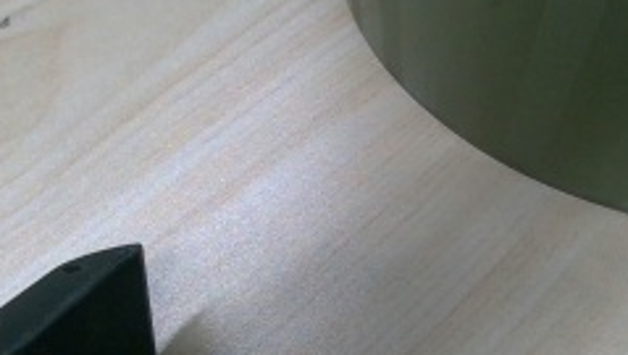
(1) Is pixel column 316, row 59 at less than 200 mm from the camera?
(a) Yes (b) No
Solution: (a)
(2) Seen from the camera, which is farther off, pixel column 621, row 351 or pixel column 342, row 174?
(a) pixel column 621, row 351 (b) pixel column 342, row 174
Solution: (b)
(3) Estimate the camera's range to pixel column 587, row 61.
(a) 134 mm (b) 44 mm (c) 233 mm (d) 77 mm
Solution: (d)
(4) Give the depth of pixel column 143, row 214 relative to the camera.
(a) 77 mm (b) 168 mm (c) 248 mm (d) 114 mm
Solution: (d)
